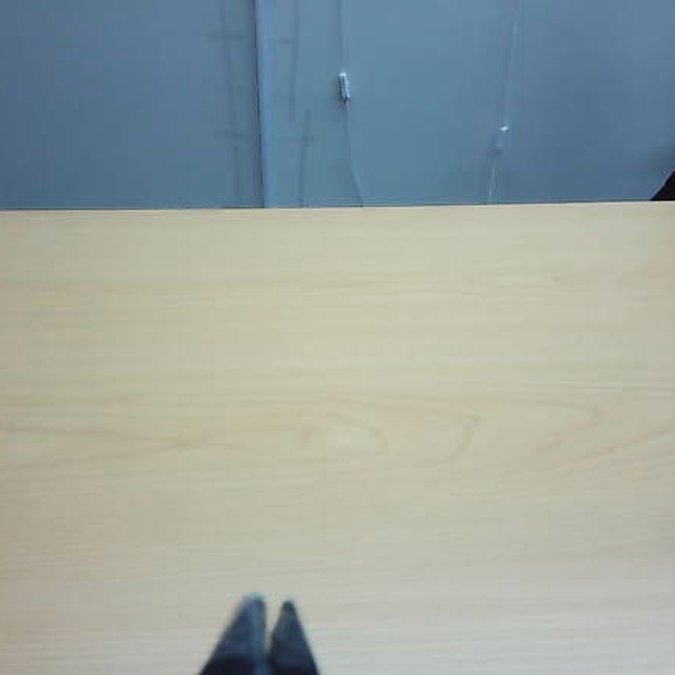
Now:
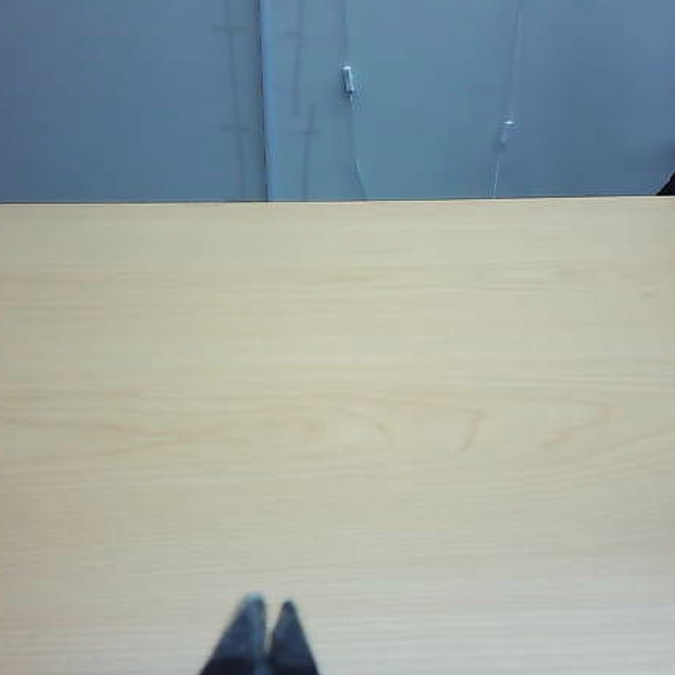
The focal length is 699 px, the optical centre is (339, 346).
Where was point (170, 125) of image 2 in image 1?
[167, 132]
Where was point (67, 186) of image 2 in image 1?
[63, 192]
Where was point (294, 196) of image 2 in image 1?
[290, 203]
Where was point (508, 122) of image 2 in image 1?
[504, 128]
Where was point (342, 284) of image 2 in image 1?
[338, 290]
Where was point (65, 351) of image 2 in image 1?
[62, 357]
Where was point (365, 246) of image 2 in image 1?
[361, 251]
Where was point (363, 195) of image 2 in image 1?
[360, 201]
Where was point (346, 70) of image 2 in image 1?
[342, 76]
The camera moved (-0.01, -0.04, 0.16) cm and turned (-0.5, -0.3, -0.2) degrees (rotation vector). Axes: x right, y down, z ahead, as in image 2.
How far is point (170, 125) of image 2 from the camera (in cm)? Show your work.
In image 1: (167, 132)
Lens distortion: small
With the camera's turn undone = (167, 132) rotated by (0.5, 0.3, 0.2) degrees = (171, 125)
Shift in x = 171 - 170 = 1 px, too small to triangulate
Depth ≈ 193.7 cm
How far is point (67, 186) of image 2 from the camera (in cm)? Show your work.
In image 1: (63, 192)
Lens distortion: small
With the camera's turn undone = (63, 192) rotated by (0.5, 0.3, 0.2) degrees = (67, 185)
Shift in y = 185 - 186 = -1 px, too small to triangulate
Depth ≈ 199.6 cm
